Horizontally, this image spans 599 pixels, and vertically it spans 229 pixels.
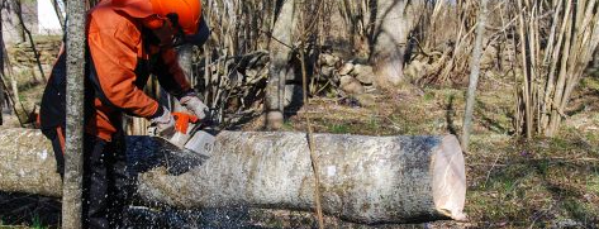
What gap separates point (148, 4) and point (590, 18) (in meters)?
4.81

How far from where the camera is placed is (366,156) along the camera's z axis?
7.31 ft

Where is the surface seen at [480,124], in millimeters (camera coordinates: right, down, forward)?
(2673, 149, 6331)

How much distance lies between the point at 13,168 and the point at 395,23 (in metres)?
7.74

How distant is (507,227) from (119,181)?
2860mm

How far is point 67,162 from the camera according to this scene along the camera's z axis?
2.25m

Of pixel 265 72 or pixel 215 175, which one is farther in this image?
pixel 265 72

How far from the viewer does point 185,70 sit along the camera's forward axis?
13.1 ft

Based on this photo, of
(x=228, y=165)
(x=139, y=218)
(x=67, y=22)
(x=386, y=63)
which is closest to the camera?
(x=67, y=22)

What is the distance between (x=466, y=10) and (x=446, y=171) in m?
7.36

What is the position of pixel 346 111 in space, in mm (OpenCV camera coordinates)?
(788, -44, 7238)

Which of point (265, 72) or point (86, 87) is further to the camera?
point (265, 72)

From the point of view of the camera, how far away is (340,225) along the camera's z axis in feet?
11.8

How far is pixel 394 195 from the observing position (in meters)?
2.13

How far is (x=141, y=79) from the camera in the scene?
2645 mm

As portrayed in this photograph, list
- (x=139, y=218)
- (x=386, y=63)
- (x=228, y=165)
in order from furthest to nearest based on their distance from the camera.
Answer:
(x=386, y=63) > (x=139, y=218) > (x=228, y=165)

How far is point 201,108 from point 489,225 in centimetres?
239

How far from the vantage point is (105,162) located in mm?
2672

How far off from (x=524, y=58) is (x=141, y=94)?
15.1 ft

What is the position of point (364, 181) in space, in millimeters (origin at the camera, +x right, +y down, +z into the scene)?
(328, 339, 2196)

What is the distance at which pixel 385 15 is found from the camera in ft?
30.2

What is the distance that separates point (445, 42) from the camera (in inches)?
399
